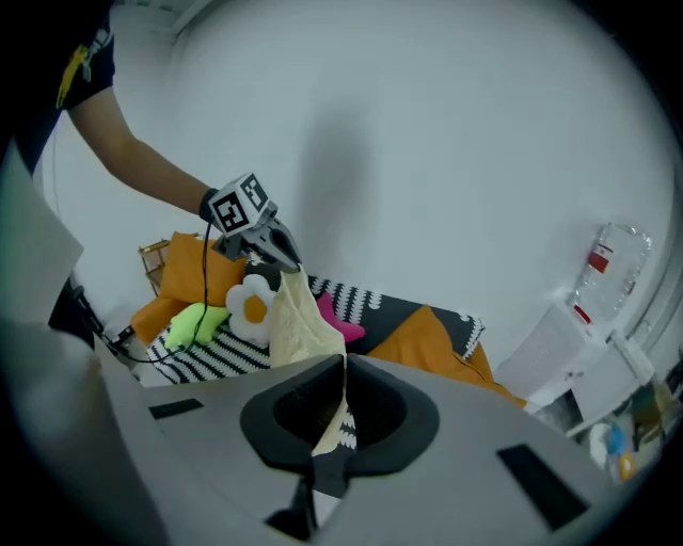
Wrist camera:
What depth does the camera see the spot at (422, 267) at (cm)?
The spot at (422, 267) sits about 61.3 centimetres away.
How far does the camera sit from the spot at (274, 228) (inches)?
I'd say 11.8 inches.
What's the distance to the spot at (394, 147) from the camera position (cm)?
The depth is 46.7 centimetres.
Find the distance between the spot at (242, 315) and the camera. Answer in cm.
77.0 centimetres, roughly.
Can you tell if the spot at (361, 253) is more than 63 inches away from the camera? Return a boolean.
False
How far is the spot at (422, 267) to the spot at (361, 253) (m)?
Best guess: 0.258 metres.
